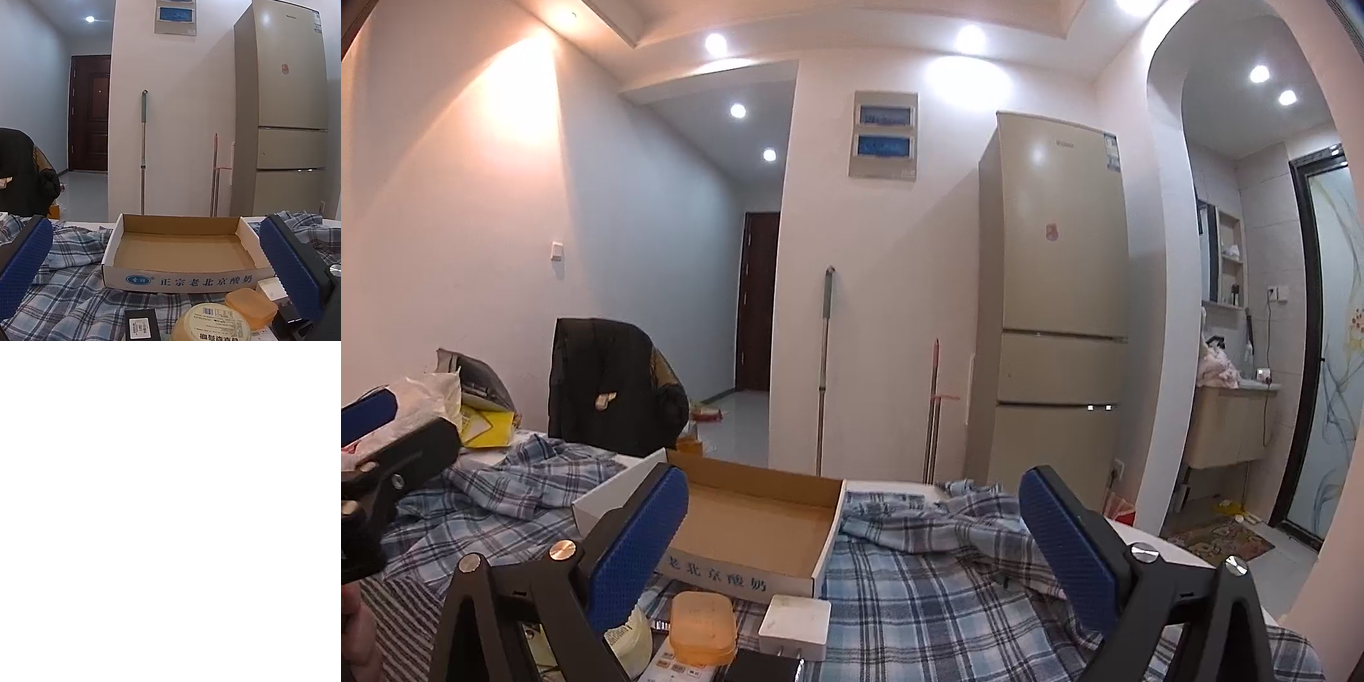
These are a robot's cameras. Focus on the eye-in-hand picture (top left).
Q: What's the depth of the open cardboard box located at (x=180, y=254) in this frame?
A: Approximately 16.2 in
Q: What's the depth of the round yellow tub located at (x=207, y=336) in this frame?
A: Approximately 6.9 in
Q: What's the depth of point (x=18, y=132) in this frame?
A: Approximately 52.2 in
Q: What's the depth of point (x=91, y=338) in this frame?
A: Approximately 8.2 in
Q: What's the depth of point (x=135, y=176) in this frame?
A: Approximately 71.9 in
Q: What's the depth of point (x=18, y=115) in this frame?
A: Approximately 97.6 in
